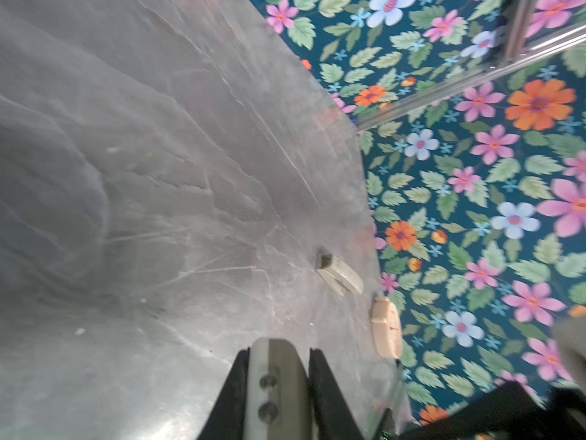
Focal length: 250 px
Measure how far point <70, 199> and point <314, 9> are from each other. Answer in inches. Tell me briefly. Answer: Around 19.9 in, point to point.
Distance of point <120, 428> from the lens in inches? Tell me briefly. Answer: About 6.1 in.
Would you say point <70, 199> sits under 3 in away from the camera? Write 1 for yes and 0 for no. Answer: 0
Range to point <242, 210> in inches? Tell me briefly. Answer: 11.5 in, roughly.
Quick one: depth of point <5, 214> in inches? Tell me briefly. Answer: It's about 5.1 in away.
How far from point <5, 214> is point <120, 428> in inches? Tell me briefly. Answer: That's roughly 5.5 in.
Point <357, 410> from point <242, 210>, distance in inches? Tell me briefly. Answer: The distance is about 16.4 in.
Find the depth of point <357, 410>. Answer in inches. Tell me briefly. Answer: Estimated at 18.1 in.
